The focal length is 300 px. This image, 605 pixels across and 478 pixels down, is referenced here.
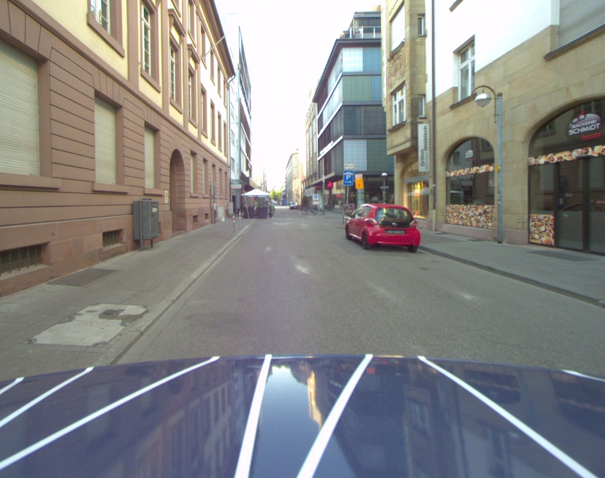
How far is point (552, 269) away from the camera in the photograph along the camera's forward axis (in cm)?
739

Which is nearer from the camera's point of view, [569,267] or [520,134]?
[569,267]

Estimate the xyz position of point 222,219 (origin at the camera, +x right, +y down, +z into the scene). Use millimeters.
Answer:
(-5951, -1465, 21210)

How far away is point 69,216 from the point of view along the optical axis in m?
5.50

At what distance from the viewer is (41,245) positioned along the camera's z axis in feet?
15.5

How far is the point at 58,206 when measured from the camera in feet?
17.0

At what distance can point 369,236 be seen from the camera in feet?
30.1

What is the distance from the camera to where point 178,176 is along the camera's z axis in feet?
42.8

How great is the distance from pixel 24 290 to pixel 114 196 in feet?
10.5

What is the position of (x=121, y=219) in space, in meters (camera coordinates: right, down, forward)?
(-4.90, -0.53, 7.47)

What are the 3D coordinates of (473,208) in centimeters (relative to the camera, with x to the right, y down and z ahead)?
(635, -123, 1199)

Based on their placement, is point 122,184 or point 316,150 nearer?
point 122,184

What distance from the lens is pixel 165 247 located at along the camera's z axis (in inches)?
381

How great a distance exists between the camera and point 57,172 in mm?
5075

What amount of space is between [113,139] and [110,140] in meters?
0.09

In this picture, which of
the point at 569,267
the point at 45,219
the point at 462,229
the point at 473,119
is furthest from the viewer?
the point at 462,229

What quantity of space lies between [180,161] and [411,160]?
1152 cm

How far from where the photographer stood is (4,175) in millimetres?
4191

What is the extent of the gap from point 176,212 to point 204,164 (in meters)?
5.74

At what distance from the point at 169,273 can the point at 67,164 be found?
3074 millimetres

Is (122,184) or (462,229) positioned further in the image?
(462,229)

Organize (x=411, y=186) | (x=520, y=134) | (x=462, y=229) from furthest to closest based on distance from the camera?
(x=411, y=186) > (x=462, y=229) > (x=520, y=134)

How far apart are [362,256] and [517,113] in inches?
242
